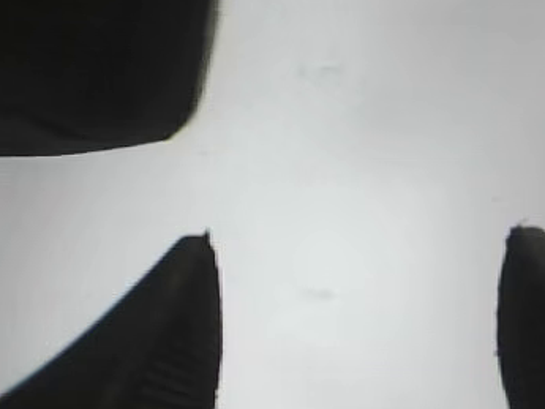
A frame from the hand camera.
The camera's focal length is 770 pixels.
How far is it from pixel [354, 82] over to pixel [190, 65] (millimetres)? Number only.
71
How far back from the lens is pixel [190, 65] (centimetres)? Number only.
33.5
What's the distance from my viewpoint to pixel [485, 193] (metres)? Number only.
0.321
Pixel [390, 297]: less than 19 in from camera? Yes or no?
yes
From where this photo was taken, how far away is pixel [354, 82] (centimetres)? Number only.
32.4
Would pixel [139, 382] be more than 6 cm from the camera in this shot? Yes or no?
yes
